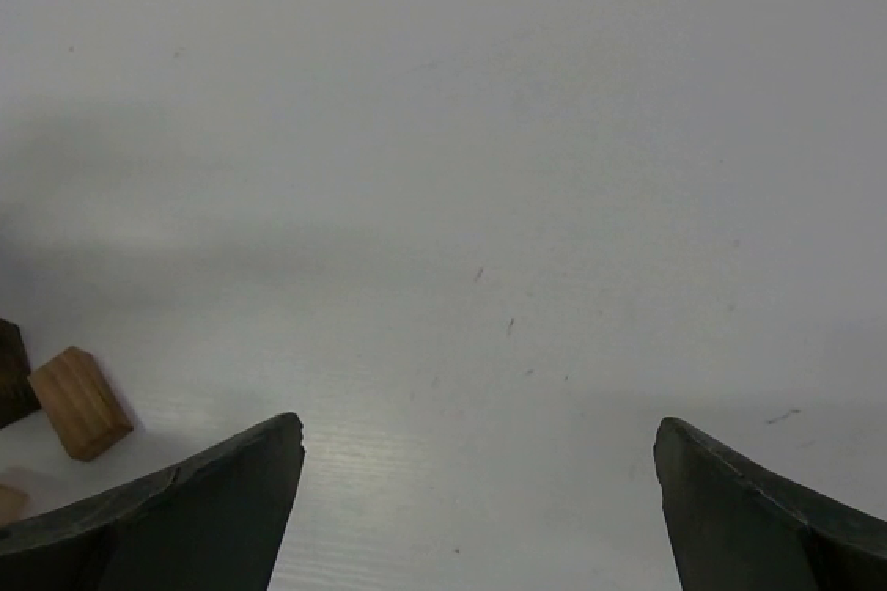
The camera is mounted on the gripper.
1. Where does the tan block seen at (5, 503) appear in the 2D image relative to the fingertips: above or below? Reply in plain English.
In the 2D image, the tan block seen at (5, 503) is below the fingertips.
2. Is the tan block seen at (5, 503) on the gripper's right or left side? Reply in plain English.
In this image, the tan block seen at (5, 503) sits on the gripper's left.
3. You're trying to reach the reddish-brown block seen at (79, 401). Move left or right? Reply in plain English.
Compared with the jaws, the reddish-brown block seen at (79, 401) is off to the left.
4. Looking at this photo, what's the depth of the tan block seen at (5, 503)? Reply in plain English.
The z-distance from the camera to the tan block seen at (5, 503) is 31.8 centimetres.
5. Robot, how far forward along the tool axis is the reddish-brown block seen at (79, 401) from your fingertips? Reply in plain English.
Projected onto the approach axis, the distance from the fingertips to the reddish-brown block seen at (79, 401) comes to 10.9 centimetres.
